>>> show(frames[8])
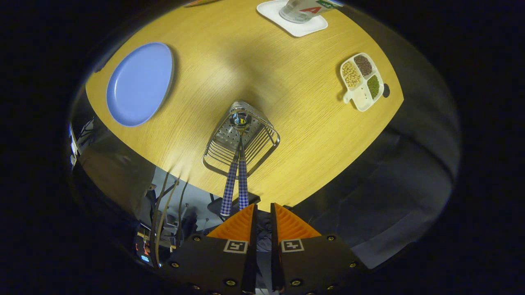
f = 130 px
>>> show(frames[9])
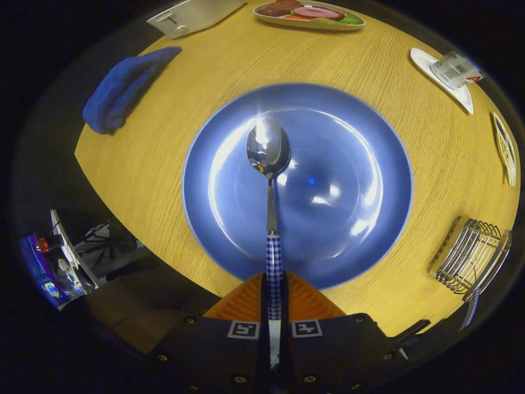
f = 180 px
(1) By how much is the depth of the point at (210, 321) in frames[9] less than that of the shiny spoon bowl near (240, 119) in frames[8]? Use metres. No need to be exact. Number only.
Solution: 0.17
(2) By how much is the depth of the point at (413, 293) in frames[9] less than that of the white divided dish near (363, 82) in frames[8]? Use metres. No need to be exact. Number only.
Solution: 0.07
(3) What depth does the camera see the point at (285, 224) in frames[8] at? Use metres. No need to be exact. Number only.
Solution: 0.09
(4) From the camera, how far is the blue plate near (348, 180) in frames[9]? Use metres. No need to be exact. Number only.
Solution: 0.15
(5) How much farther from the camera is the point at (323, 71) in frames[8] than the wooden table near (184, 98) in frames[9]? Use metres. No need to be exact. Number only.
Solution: 0.03
